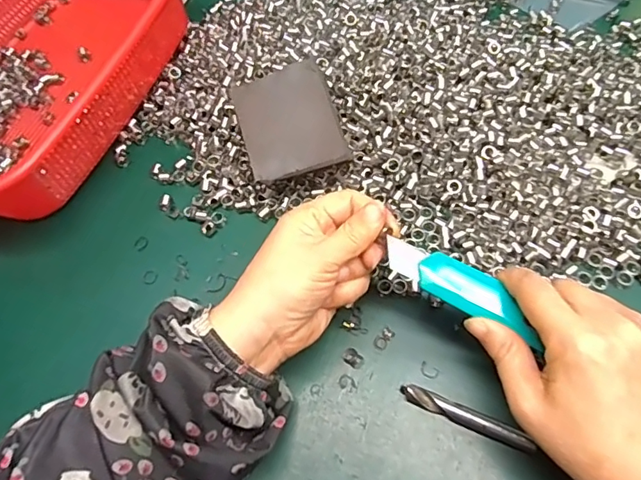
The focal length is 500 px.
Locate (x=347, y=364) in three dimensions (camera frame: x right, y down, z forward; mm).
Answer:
(19, 77, 329)

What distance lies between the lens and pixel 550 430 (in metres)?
0.23

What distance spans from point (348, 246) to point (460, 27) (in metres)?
0.28

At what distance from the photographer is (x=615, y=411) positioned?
217mm

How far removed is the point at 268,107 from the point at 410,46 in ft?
0.44

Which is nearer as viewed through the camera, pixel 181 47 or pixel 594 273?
pixel 594 273

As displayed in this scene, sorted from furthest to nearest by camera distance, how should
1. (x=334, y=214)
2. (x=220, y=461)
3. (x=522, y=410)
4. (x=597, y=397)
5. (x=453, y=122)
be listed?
(x=453, y=122) > (x=334, y=214) > (x=220, y=461) > (x=522, y=410) > (x=597, y=397)

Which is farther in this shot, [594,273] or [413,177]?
[413,177]

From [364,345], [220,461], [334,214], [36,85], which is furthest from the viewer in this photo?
[36,85]

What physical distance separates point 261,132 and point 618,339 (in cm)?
25.9

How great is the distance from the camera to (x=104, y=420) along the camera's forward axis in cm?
26.8

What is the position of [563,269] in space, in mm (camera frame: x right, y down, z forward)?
(165, 19, 331)

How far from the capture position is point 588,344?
219mm

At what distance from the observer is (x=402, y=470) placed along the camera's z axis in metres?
0.30

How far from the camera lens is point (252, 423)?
0.28 meters

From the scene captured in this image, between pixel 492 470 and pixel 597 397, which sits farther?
pixel 492 470

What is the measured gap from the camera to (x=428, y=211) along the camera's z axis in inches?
14.39

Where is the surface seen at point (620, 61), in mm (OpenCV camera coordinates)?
(265, -157, 403)

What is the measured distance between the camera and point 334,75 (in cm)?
39.1

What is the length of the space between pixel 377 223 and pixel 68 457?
7.48 inches

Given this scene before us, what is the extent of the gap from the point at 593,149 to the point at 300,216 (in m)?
0.24

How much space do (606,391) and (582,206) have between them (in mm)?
165

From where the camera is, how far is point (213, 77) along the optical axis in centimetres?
42.7
